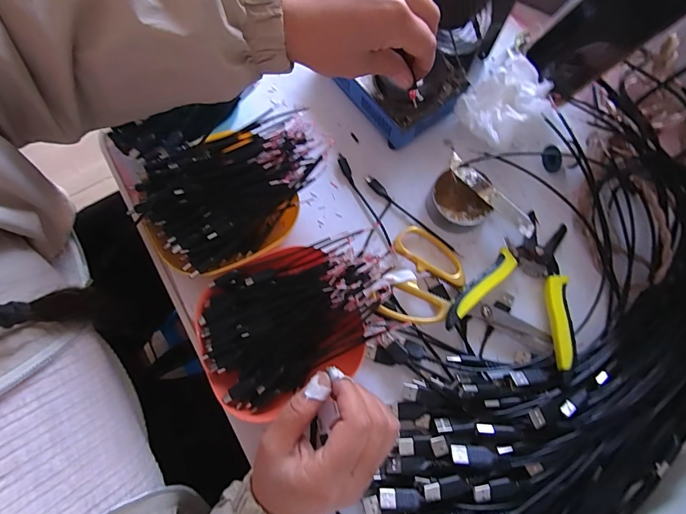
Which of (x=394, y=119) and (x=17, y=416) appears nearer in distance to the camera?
(x=17, y=416)

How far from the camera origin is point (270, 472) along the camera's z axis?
10.16 inches

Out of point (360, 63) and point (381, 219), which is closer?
point (360, 63)

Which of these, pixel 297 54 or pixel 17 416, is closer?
pixel 17 416

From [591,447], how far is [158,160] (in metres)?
0.460

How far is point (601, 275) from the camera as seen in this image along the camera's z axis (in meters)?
0.370

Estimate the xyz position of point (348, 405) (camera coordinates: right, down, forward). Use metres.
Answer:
(0.004, 0.098, 0.248)

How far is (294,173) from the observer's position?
0.362 metres

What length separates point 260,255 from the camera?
0.348 metres

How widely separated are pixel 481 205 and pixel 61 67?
0.363 m

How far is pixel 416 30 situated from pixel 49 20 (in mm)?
235

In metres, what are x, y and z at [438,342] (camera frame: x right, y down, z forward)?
(0.090, 0.080, 0.355)

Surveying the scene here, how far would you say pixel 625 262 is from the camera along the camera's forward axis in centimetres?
37.3

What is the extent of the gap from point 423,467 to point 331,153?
1.003 feet

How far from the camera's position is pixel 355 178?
1.317ft

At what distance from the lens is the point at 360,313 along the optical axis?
1.079 ft

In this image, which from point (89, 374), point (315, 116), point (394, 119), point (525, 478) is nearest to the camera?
point (89, 374)

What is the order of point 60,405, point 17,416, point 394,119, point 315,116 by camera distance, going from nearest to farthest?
point 17,416, point 60,405, point 394,119, point 315,116

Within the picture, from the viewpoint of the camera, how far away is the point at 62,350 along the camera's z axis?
252 mm

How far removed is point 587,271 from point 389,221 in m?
0.202

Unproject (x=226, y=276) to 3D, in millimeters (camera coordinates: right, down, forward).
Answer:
(-106, 18, 345)

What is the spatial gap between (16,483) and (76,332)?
0.315 ft

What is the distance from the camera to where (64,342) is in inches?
10.03
